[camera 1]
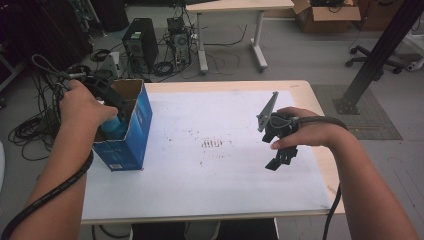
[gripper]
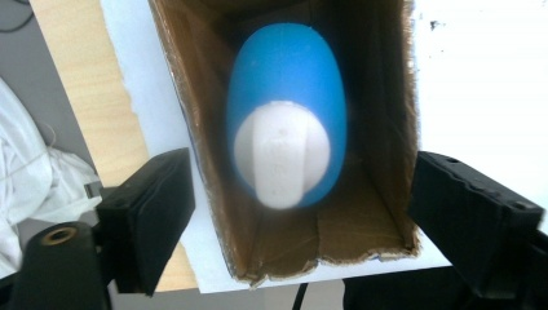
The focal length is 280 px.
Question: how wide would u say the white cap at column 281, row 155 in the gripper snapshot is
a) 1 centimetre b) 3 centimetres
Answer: b

